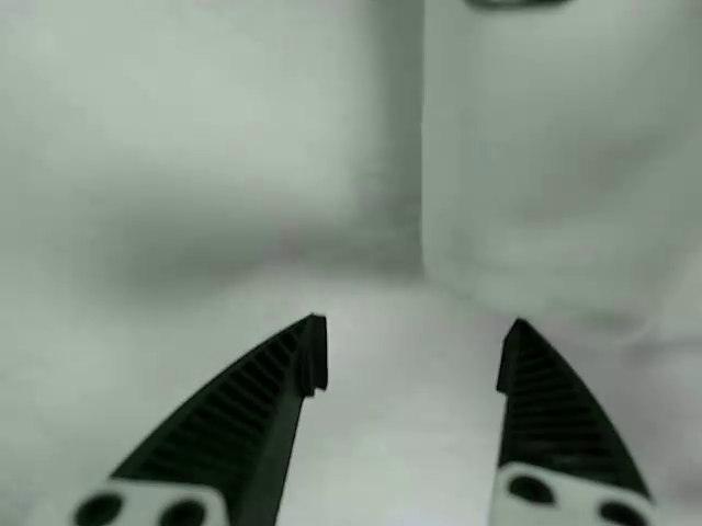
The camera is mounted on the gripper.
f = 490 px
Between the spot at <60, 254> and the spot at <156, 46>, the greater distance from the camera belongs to the spot at <60, 254>.
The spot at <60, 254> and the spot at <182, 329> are 4.1 cm apart.
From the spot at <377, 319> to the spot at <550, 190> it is 6.5 cm.
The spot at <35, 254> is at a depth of 14.4 cm.
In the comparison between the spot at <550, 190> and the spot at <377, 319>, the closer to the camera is the spot at <550, 190>.
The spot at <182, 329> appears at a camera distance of 15.9 cm.
